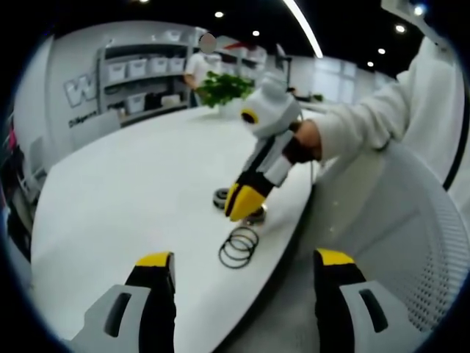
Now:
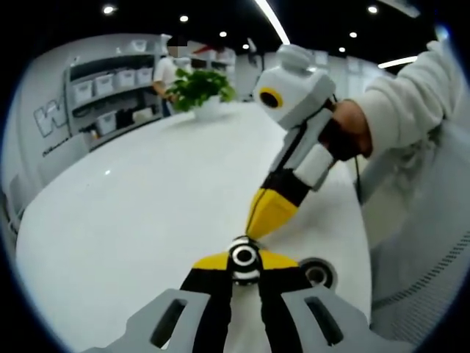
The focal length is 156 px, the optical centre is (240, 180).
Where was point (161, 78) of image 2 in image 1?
[192, 72]
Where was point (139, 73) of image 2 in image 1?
[172, 62]
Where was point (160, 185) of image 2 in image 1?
[187, 159]
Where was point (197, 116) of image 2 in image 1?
[221, 112]
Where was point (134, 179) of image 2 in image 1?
[168, 154]
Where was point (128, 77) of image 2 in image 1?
[161, 64]
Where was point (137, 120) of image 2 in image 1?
[165, 104]
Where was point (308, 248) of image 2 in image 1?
hidden
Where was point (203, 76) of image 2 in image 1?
[229, 80]
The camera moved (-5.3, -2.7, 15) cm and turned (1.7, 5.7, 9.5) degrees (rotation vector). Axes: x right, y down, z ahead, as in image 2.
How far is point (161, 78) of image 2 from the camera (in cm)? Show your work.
Match in image 1: (192, 72)
Lens distortion: too large to triangulate
Depth ≈ 130.7 cm
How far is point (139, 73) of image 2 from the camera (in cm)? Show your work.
Match in image 1: (172, 62)
Lens distortion: too large to triangulate
Depth ≈ 143.1 cm
